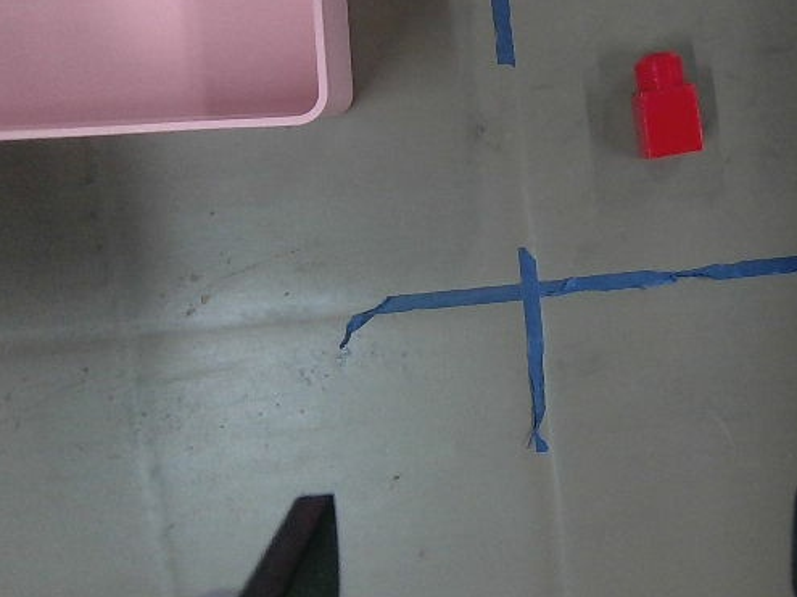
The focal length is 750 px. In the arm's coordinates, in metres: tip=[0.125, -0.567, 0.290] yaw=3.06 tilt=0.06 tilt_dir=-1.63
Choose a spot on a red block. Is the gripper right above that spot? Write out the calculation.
Red block: at (667, 108)
Spot straight below the gripper: (530, 313)
Error right in the image ≈ 0.076 m
Error up in the image ≈ 0.117 m
Image right, in the arm's axes = (cos(yaw), sin(yaw)) = (cos(3.06), sin(3.06)) = (-0.997, 0.082)
Image up, in the arm's axes = (-sin(yaw), cos(yaw)) = (-0.082, -0.997)
Move = error right · image right + error up · image up = 0.076 · (-0.997, 0.082) + 0.117 · (-0.082, -0.997) = (-0.085, -0.110) m
New position = tip + move = (0.125, -0.567) + (-0.085, -0.110) = (0.040, -0.677) m
Distance to move = √((-0.085)² + (-0.110)²) = 0.139 m
Lined up (within 0.02 m)? 0.139 ≥ 0.02, so no
